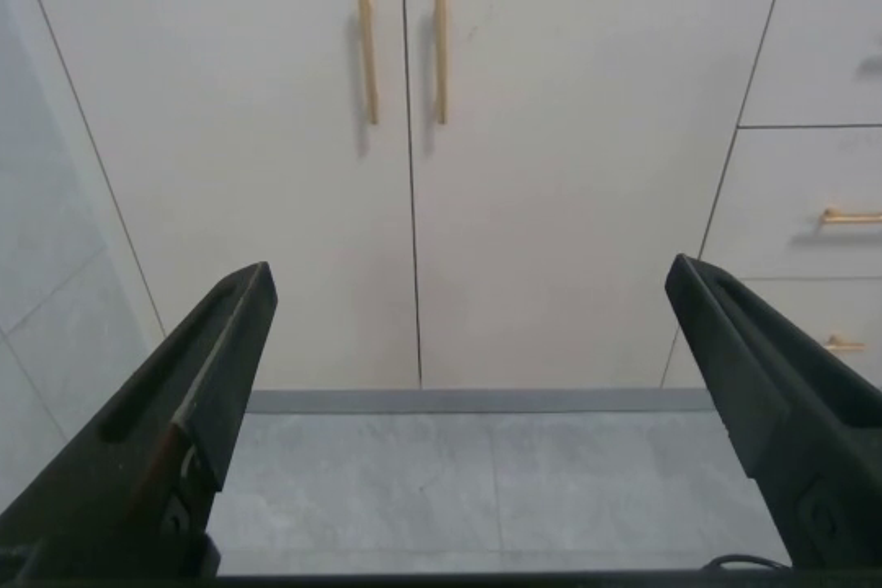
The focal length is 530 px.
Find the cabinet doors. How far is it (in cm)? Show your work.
Location: (567, 196)
Edge pixels: (415, 193), (714, 193)
Size in the image = 714 - 415 = 299 px
Actual size ~ 39.6 cm
Depth = focal length * actual size / size in the image = 530 * 39.6 / 299 = 70.2 cm
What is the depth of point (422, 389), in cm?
89.4
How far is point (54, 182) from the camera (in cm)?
62.7
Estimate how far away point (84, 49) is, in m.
0.586
